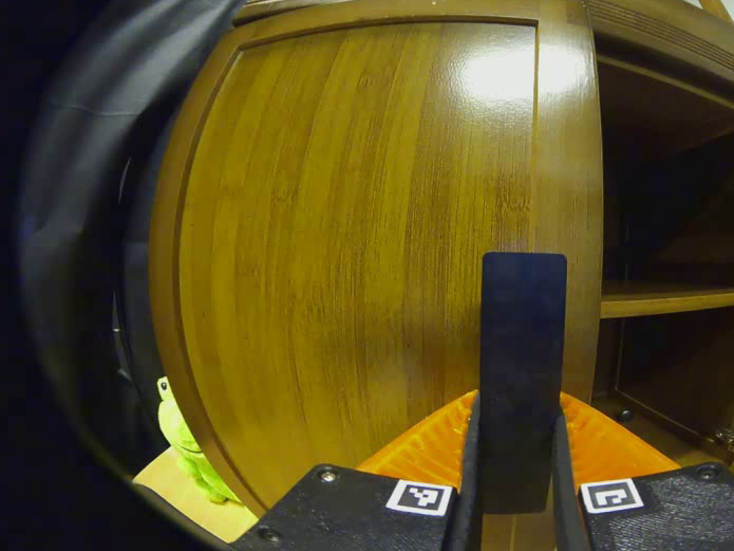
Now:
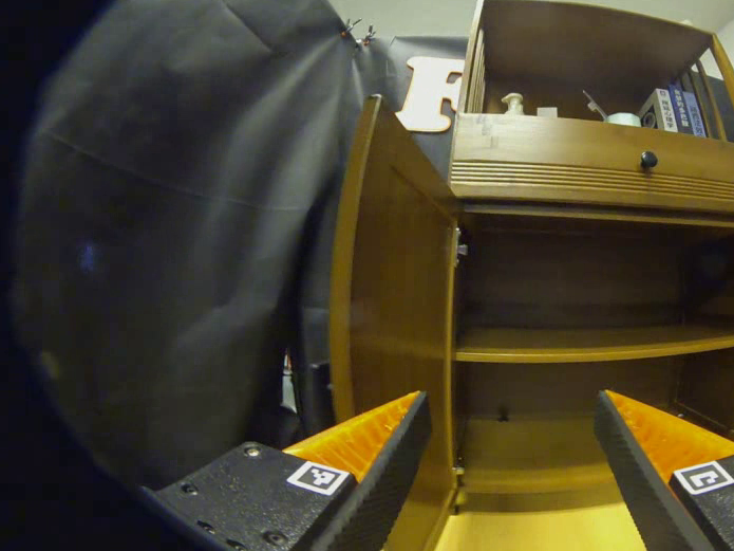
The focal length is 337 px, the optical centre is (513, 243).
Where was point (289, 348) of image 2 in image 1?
[115, 295]
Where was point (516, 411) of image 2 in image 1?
hidden
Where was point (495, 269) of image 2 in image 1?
hidden
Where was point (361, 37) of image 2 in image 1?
out of view
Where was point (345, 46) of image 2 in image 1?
out of view
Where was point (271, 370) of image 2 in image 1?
[93, 326]
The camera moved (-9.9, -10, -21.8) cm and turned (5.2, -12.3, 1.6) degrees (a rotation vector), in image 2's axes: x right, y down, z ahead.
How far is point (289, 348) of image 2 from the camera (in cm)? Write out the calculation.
Match in image 1: (115, 295)
Lens distortion: too large to triangulate
Depth ≈ 52.9 cm
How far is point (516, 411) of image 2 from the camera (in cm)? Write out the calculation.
Match in image 1: hidden, so can't triangulate
Depth ≈ 69.1 cm
